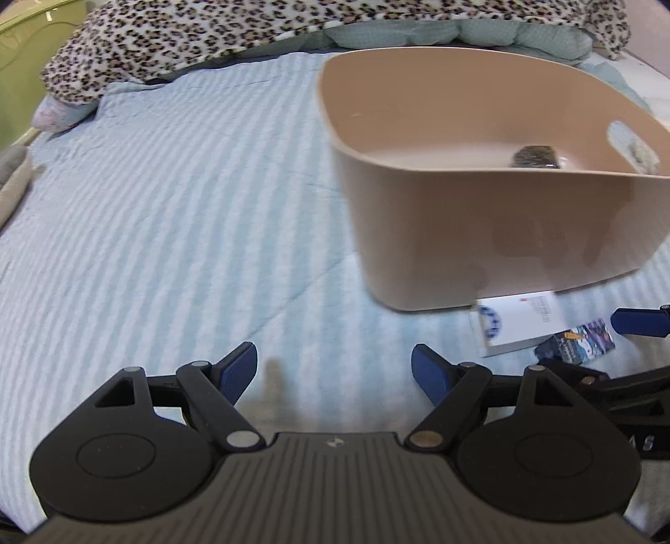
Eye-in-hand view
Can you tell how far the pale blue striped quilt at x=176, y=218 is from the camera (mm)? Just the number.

258

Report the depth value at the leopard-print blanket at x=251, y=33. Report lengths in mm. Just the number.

479

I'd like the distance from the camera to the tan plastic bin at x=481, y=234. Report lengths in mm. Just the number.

122

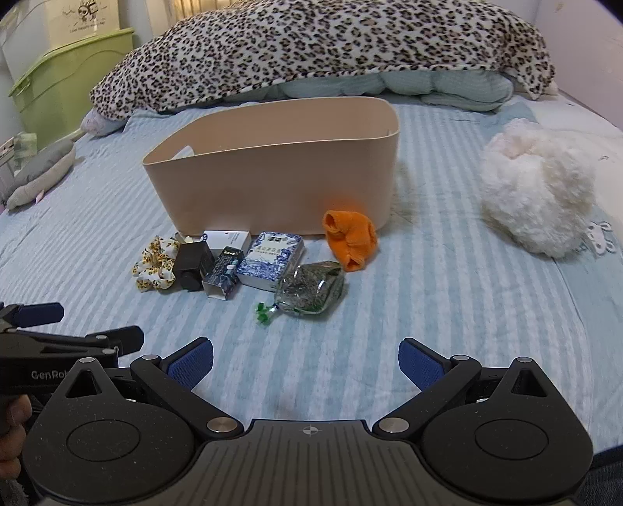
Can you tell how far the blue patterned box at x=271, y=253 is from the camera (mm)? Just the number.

283

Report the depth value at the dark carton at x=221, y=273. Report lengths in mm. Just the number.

269

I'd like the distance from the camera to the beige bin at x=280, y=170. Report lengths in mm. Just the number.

256

